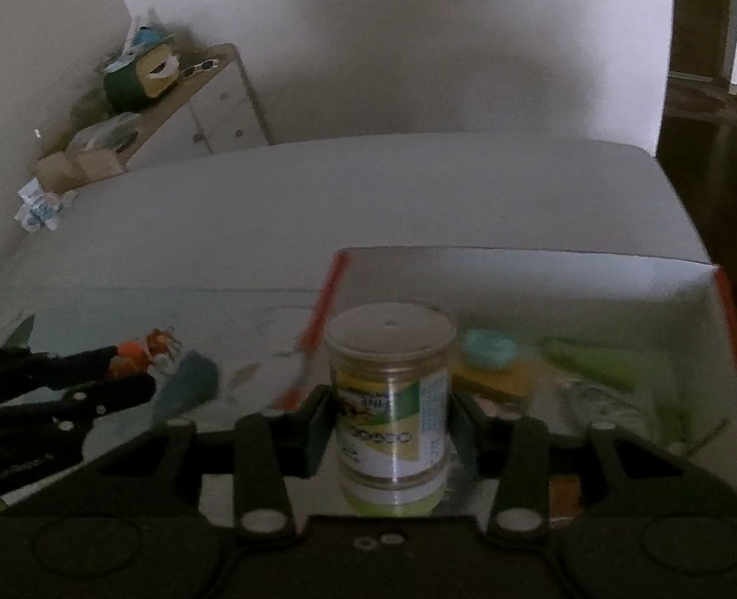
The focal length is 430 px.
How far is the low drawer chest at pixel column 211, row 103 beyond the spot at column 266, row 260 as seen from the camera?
Close to 566 mm.
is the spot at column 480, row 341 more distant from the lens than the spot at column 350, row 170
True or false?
False.
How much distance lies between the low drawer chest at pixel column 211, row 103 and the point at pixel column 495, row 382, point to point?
Just about 1098 mm.
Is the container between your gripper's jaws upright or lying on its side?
Upright
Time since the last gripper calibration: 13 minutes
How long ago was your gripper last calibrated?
My gripper was last calibrated 13 minutes ago.
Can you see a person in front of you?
No, nobody is visible.
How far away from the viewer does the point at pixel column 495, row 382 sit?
About 287 mm from the camera.
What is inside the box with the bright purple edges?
The box's edges are red, not purple; it holds several assorted items.
